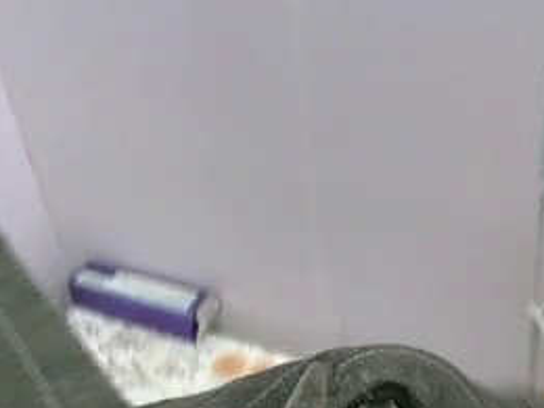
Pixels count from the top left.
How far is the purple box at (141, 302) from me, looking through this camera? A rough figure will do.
99cm
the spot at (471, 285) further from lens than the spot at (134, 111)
No
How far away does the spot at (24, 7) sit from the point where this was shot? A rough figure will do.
90cm
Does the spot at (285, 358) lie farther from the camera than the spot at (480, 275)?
Yes
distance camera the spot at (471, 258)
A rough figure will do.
76cm
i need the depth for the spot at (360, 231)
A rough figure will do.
81cm
